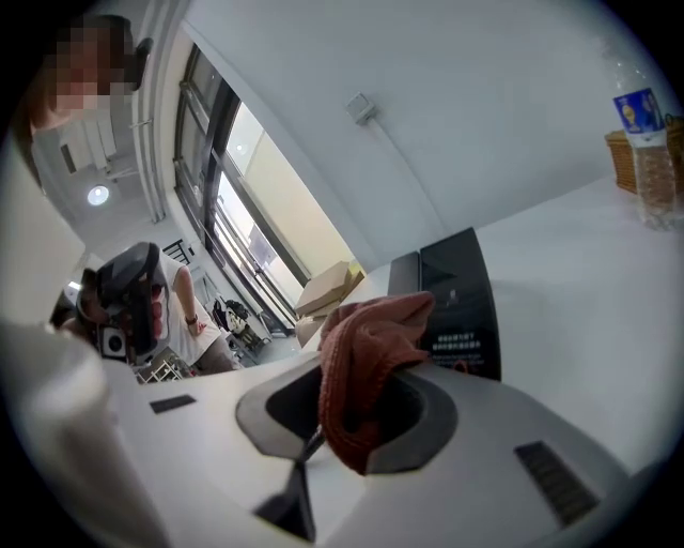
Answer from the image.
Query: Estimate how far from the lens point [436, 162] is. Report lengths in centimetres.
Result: 38.1 centimetres.
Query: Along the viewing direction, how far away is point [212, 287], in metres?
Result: 2.853 metres.
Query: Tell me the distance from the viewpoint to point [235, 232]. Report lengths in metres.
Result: 1.750 metres.
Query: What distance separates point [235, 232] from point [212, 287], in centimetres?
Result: 200.0 centimetres.
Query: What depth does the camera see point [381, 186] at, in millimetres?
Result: 507 millimetres.
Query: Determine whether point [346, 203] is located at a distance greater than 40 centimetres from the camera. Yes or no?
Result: Yes.
